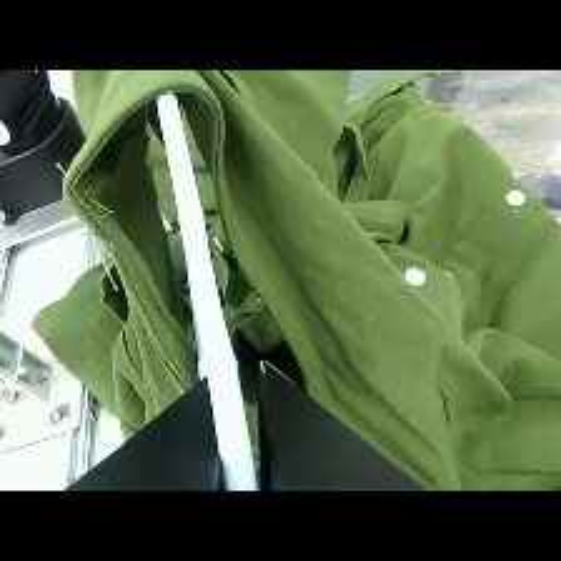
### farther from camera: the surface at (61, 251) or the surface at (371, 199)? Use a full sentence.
Of the surface at (61, 251) and the surface at (371, 199), the one farther from the camera is the surface at (61, 251).

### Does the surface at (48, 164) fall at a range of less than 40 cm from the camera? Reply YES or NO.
NO

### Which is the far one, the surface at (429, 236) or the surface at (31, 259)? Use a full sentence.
Of the surface at (429, 236) and the surface at (31, 259), the one farther from the camera is the surface at (31, 259).

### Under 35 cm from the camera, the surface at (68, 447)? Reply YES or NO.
NO

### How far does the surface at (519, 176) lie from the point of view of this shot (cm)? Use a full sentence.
The camera sees the surface at (519, 176) at a depth of 46.7 cm.

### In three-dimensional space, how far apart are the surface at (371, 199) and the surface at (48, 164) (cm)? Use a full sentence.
Between the surface at (371, 199) and the surface at (48, 164), the distance is 38.9 cm.

